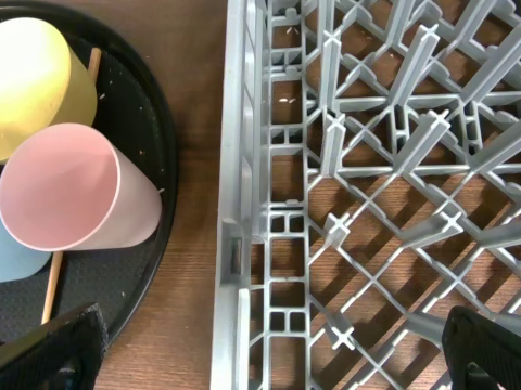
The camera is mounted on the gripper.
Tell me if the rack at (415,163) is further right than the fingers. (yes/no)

yes

